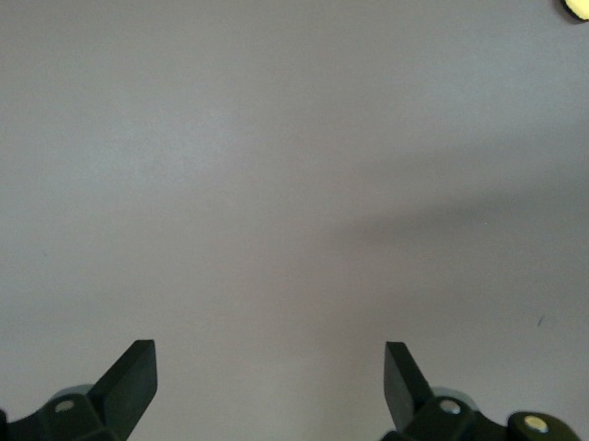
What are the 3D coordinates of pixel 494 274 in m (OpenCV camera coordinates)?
(0.295, 0.080, 0.571)

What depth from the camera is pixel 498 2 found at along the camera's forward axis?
0.504 meters

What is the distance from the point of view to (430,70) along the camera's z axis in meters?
0.520

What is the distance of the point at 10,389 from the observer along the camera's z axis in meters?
0.612

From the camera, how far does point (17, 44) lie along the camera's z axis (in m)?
0.518

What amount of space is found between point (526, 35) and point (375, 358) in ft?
1.649

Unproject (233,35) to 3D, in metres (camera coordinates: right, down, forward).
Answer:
(-0.081, -0.247, 0.514)

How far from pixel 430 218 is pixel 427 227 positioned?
0.014m

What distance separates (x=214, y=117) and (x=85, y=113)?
0.591 ft

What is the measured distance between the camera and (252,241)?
0.563 m

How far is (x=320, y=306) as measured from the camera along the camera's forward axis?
0.580 meters

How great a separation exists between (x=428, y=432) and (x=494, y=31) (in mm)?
565

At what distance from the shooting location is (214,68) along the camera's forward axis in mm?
522

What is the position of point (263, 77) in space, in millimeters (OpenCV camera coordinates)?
(-41, -194, 523)

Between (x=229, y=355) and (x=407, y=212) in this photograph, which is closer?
(x=407, y=212)

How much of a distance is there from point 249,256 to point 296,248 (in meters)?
0.068

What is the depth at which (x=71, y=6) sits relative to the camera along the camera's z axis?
50.9cm

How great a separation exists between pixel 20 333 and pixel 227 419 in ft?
1.143

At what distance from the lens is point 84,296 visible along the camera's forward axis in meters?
0.582

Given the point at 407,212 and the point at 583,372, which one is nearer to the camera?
the point at 407,212

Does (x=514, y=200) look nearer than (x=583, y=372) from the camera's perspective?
Yes
